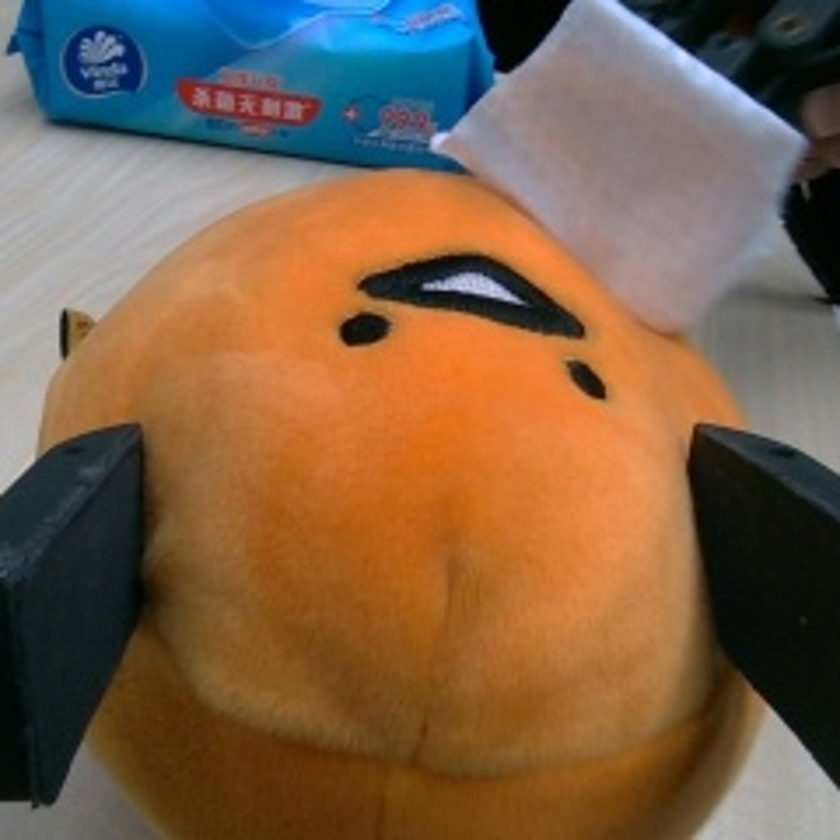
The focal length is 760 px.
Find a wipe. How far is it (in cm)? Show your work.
Location: (621, 141)
Opposite edges: (527, 65), (756, 255)
Apparent size = sqrt((756 - 527)^2 + (255 - 65)^2) = 298 px
Real size: about 4.8 cm
Depth = focal length * real size / apparent size = 760 * 4.8 / 298 = 12.2 cm
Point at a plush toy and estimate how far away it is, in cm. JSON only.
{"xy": [425, 666], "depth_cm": 7.1}
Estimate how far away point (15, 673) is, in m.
0.06
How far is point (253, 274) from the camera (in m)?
0.10
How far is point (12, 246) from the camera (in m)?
0.27
